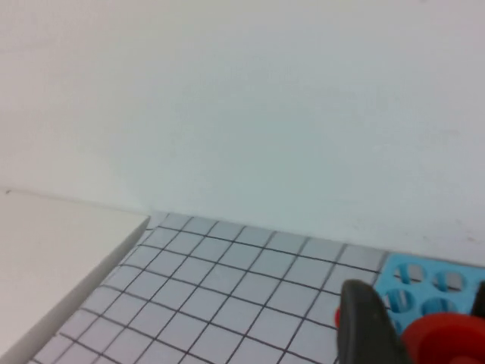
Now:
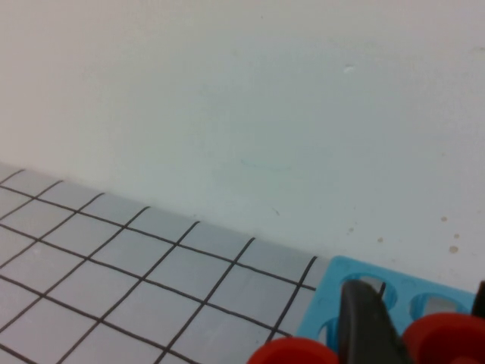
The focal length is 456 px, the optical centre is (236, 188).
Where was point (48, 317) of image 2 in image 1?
[236, 307]
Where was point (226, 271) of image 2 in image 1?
[331, 269]
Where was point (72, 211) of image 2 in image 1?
[230, 241]
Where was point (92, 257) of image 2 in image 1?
[249, 270]
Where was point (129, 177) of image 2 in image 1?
[260, 215]
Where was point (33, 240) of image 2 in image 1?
[214, 263]
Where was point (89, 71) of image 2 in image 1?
[227, 159]
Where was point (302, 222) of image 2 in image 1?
[375, 231]
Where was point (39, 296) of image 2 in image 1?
[227, 296]
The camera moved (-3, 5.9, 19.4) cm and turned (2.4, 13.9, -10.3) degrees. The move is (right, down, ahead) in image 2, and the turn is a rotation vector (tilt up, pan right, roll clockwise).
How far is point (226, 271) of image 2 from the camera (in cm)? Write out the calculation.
In image 1: (331, 269)
Lens distortion: small
Corrected for the turn = (331, 269) rotated by (-2.4, -13.9, 10.3) degrees = (202, 293)
Parallax in x = 202 − 226 = -24 px
Pixels from centre = 202 − 236 = -34 px
Depth = (focal length × move right − pixels from centre × move ahead) / parallax = (456 × (-3) − (-34) × 19.4) / (-24) = (-1368 − (-659.6)) / (-24) = -708.4 / (-24) = 29.5 cm
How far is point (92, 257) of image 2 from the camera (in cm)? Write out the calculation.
In image 1: (249, 270)
Lens distortion: small
Corrected for the turn = (249, 270) rotated by (-2.4, -13.9, 10.3) degrees = (120, 283)
Parallax in x = 120 − 92 = 28 px
Pixels from centre = 120 − 236 = -116 px
Depth = (focal length × move right − pixels from centre × move ahead) / parallax = (456 × (-3) − (-116) × 19.4) / 28 = (-1368 − (-2250.4)) / 28 = 882.4 / 28 = 31.5 cm
